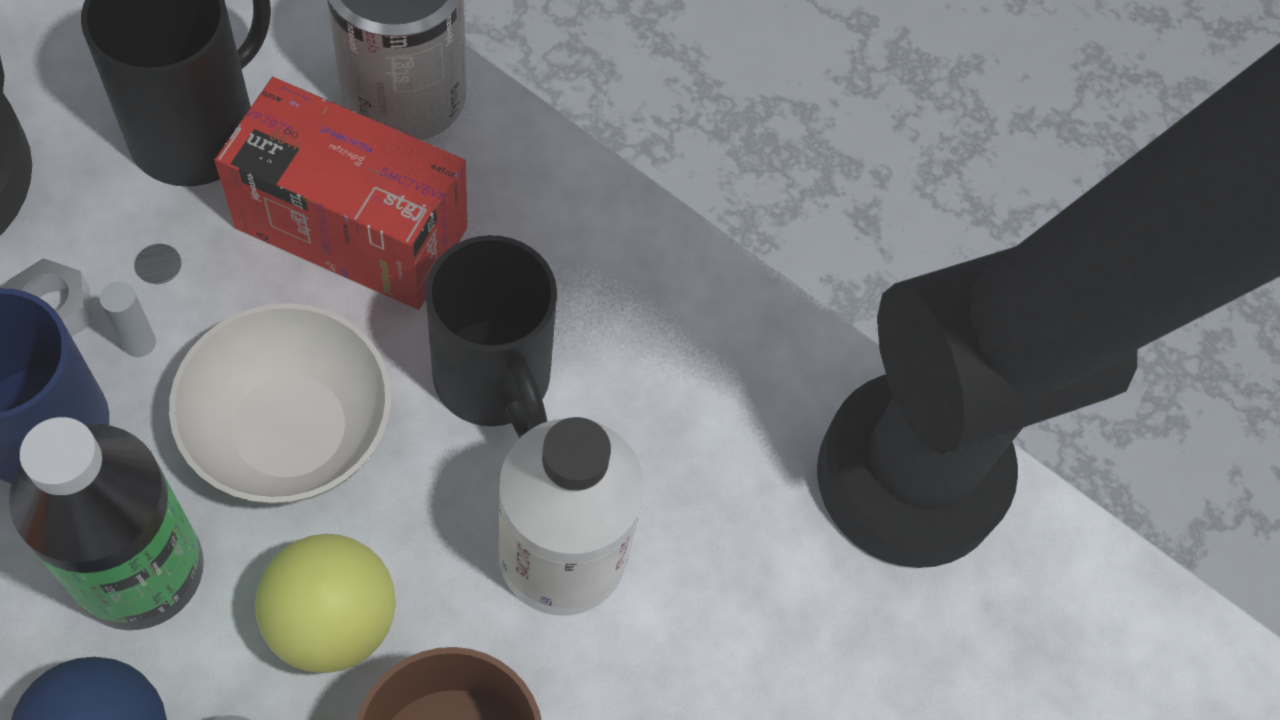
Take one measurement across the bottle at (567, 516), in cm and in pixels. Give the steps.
Actual size: about 6.4 cm
Opposite edges: (499, 516), (638, 516)
Apparent size = 638 - 499 = 139 px
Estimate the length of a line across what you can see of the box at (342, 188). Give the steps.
Actual size: about 8.9 cm
Opposite edges: (310, 261), (373, 120)
Apparent size = sqrt((373 - 310)^2 + (261 - 120)^2) = 154 px
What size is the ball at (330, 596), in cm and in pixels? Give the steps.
Actual size: about 6.5 cm
Opposite edges: (275, 653), (374, 553)
Apparent size = sqrt((374 - 275)^2 + (653 - 553)^2) = 141 px
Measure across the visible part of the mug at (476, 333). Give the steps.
Actual size: about 6.1 cm
Opposite edges: (429, 330), (552, 339)
Apparent size = sqrt((552 - 429)^2 + (339 - 330)^2) = 123 px
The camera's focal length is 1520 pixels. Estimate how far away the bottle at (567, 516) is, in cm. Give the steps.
Distance = focal length * actual size / apparent size = 1520 * 6.4 / 139 = 70.0 cm
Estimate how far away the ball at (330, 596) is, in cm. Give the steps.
Distance = focal length * actual size / apparent size = 1520 * 6.5 / 141 = 70.1 cm
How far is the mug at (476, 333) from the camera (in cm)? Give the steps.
Distance = focal length * actual size / apparent size = 1520 * 6.1 / 123 = 75.4 cm
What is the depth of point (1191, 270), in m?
0.488
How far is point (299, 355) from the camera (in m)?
0.821
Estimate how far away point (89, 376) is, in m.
0.769
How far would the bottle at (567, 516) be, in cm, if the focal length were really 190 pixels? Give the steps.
Distance = focal length * actual size / apparent size = 190 * 6.4 / 139 = 8.7 cm
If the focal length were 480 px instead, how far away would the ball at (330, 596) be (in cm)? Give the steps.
Distance = focal length * actual size / apparent size = 480 * 6.5 / 141 = 22.1 cm
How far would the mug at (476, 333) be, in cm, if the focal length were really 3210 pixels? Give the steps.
Distance = focal length * actual size / apparent size = 3210 * 6.1 / 123 = 159.2 cm
